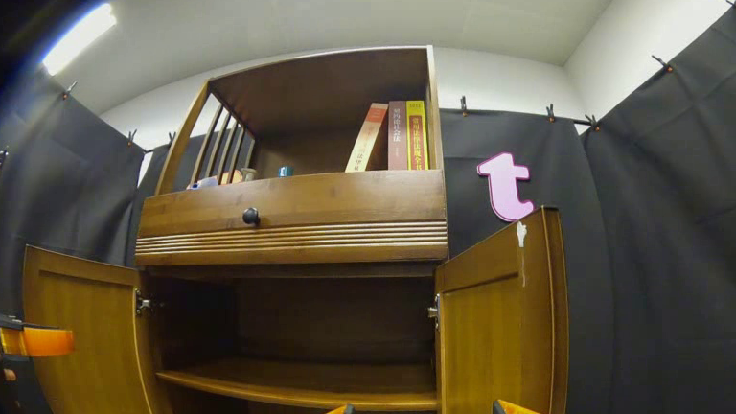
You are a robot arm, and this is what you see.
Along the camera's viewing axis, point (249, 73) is seventy-six centimetres out.
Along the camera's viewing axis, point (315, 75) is seventy-nine centimetres out.
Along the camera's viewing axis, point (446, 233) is forty-two centimetres out.
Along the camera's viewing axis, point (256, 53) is two hundred thirty-six centimetres out.
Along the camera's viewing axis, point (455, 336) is thirty-one centimetres out.
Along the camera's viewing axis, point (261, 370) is fifty-seven centimetres out.
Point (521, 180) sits one hundred one centimetres from the camera.
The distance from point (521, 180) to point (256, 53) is two hundred fifty-nine centimetres.
